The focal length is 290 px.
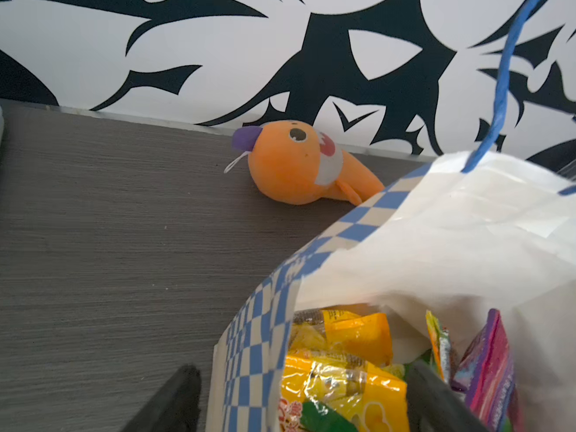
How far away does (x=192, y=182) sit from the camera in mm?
407

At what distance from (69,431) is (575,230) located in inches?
15.95

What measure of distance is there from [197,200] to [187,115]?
6.08 inches

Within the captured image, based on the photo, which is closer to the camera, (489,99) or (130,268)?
(130,268)

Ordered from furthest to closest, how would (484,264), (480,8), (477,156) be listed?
1. (480,8)
2. (484,264)
3. (477,156)

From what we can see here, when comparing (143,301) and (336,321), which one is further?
(143,301)

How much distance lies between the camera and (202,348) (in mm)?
310

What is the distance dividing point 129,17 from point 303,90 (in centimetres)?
23.9

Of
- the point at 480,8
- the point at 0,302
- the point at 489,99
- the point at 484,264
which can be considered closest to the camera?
the point at 484,264

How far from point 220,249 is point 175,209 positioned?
78 millimetres

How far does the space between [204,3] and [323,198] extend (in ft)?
0.915

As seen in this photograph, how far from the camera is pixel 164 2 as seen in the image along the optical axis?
348mm

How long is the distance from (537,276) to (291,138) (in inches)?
10.42

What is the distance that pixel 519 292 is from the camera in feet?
0.758

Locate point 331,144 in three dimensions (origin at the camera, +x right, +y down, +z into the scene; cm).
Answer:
(5.9, -8.9, 38.7)

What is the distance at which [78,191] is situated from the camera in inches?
14.23

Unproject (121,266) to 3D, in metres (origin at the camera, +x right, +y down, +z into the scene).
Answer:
(-0.184, 0.053, 0.330)

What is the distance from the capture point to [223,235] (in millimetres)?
379

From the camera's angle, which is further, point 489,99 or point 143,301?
point 489,99

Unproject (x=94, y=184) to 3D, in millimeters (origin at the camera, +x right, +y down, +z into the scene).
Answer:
(-239, -36, 371)

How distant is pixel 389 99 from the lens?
19.00 inches

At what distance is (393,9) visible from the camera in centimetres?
37.5

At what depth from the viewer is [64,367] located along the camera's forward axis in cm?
27.5
